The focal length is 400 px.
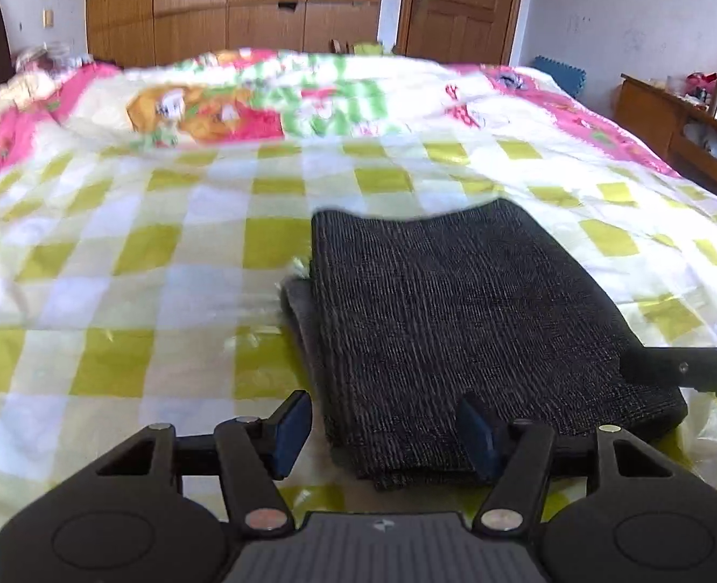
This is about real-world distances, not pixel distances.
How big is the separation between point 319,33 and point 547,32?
5.189 feet

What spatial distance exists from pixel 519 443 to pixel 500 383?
10.7 centimetres

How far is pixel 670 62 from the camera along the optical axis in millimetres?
1257

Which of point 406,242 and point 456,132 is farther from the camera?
point 456,132

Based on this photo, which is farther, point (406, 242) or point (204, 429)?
point (406, 242)

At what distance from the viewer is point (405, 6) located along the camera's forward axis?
2.178 metres

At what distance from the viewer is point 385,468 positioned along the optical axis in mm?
137

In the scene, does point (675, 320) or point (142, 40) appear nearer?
point (675, 320)

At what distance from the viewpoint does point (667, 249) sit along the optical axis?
0.337 metres

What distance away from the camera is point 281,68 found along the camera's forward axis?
86.3cm

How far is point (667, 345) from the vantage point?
0.815 ft

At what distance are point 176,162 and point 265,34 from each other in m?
1.800

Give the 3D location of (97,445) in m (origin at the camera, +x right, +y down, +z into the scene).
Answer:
(-0.141, 0.080, 0.169)

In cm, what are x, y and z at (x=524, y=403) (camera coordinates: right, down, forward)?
(8.1, 5.5, 17.9)

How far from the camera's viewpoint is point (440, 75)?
838 millimetres

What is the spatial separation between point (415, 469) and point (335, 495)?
0.047 metres

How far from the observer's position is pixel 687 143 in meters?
0.961

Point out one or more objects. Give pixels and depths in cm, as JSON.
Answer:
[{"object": "dark grey pants", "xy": [466, 321], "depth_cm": 21.2}, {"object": "bed", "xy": [164, 267], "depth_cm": 27.4}]
